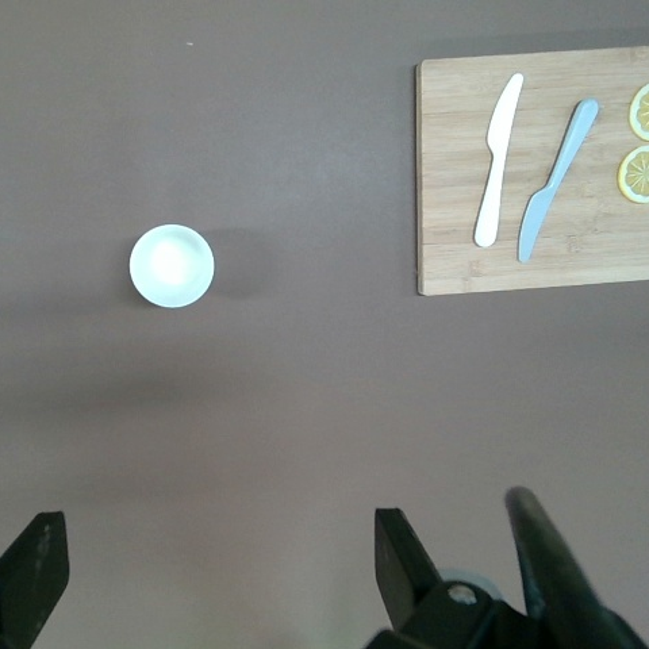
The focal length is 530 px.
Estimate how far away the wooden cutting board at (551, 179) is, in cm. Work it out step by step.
Real size ≈ 24.0 cm
Endpoints: (544, 53), (558, 286)
Size in pixels = √((558 - 544)² + (286 - 53)²) = 233 px
Distance from the camera = focal length × real size / size in pixels = 530 × 24.0 / 233 = 54.6 cm
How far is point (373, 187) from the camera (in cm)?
55.3
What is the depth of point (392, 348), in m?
0.587
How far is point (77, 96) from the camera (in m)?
0.523
